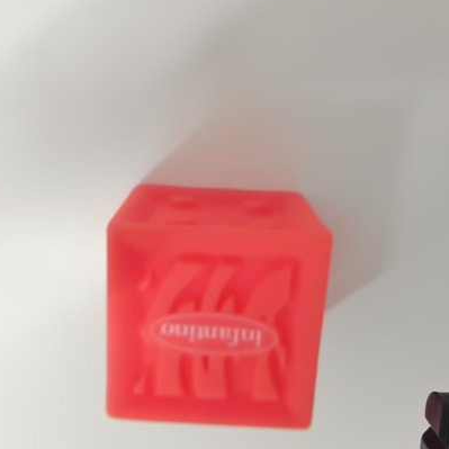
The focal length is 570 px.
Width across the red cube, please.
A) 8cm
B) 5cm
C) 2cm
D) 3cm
B
